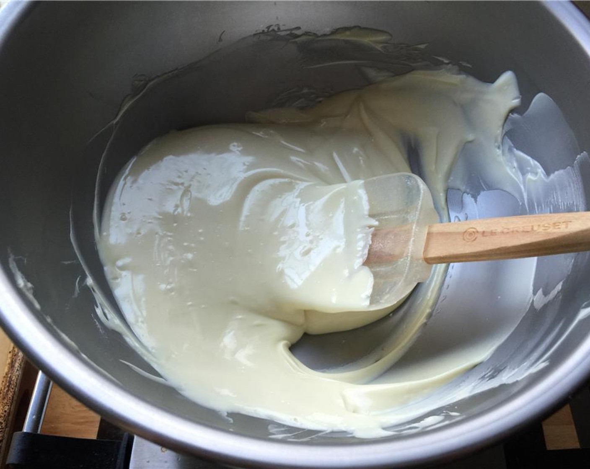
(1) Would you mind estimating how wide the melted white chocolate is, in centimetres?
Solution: 19.7
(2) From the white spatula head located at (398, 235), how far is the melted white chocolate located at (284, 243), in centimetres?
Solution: 5.1
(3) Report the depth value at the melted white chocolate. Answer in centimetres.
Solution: 35.9
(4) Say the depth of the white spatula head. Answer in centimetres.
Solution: 34.0
